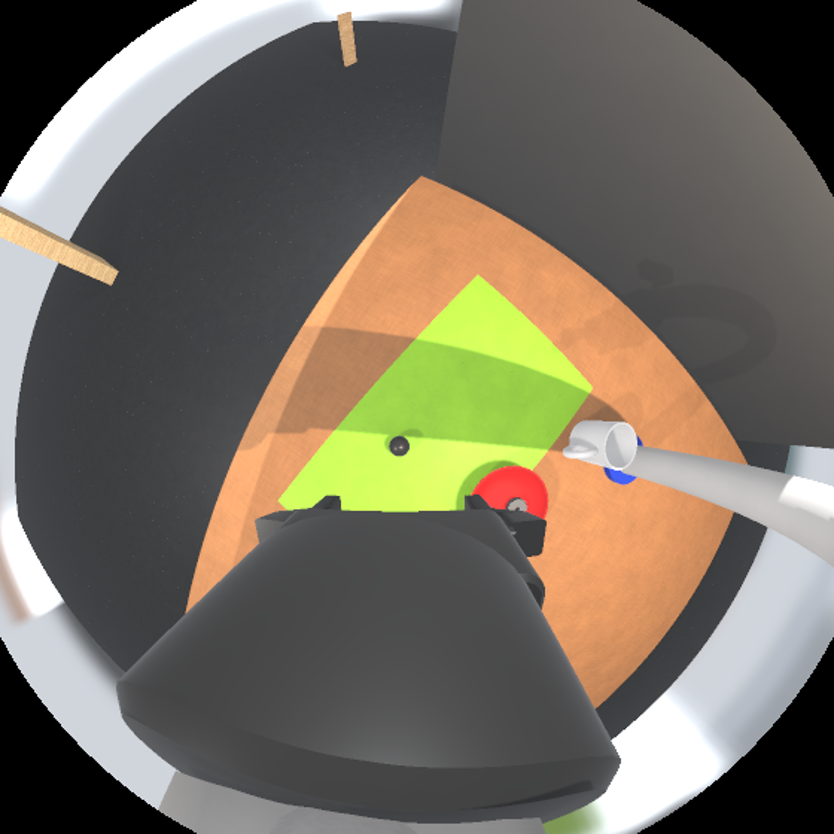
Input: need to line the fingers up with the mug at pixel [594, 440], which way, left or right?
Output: Going by the photo, right.
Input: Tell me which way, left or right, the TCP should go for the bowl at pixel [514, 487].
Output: Hmm, right.
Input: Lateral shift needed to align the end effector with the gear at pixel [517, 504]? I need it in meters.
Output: Looks like 0.15 m right.
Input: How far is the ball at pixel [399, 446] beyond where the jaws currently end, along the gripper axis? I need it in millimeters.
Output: Approximately 228 mm.
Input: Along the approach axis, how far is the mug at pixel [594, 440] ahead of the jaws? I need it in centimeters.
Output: Around 20 cm forward.
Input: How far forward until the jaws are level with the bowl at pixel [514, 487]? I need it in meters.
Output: The bowl at pixel [514, 487] is 0.26 m ahead.
